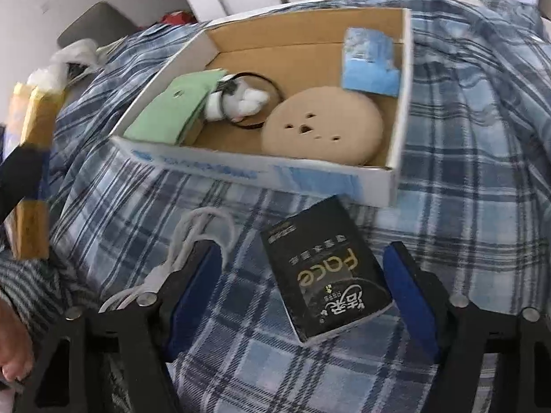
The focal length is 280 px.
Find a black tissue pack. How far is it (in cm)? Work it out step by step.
Position in the image: (329, 276)
Edge pixels: (280, 292), (369, 248)
Size in the image = √((369 - 280)² + (292 - 248)²) = 99 px
Physical size ≈ 4.6 cm
Distance from the camera = focal length · physical size / size in the image = 280 · 4.6 / 99 = 13.0 cm
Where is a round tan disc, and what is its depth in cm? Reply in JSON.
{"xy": [334, 124], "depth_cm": 17.8}
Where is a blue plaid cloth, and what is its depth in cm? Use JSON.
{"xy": [513, 205], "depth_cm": 12.8}
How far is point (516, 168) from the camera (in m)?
0.139
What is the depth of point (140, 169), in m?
0.240
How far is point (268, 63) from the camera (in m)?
0.273
